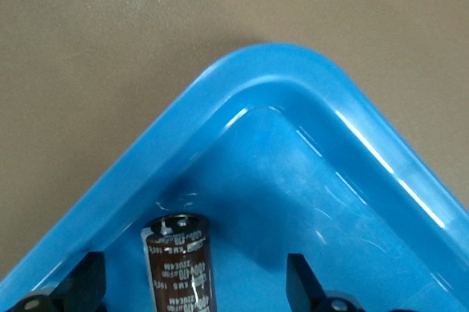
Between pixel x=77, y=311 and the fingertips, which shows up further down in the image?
pixel x=77, y=311
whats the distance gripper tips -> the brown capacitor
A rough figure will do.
about 39 mm
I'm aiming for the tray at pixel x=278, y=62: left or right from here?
right
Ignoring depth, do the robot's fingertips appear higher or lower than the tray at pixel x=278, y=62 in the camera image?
lower
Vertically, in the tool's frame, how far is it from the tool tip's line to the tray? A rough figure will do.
up: 98 mm
